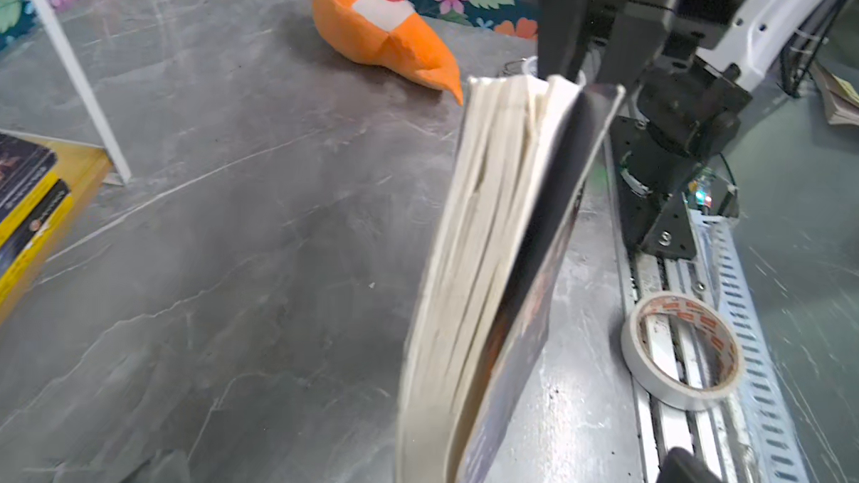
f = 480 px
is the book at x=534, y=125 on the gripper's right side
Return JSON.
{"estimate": true}
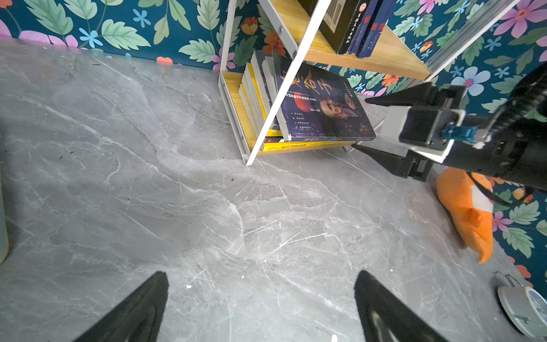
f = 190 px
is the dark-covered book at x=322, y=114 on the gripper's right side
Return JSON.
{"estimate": true}
